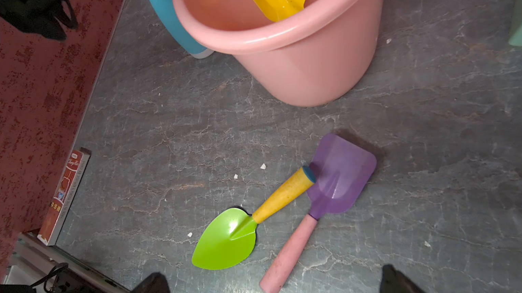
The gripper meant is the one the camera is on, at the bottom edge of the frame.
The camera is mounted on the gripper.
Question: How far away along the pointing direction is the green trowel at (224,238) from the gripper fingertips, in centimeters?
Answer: Around 18.8 centimeters forward.

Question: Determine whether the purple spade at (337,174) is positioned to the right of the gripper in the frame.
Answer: yes

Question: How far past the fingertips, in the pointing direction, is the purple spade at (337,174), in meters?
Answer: Around 0.188 meters forward.

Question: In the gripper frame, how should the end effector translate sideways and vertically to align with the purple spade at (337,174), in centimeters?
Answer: Move 8.2 centimeters right and 6.1 centimeters down.

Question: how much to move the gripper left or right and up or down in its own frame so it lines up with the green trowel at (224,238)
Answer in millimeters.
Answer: Shift 71 millimeters left and 166 millimeters down.

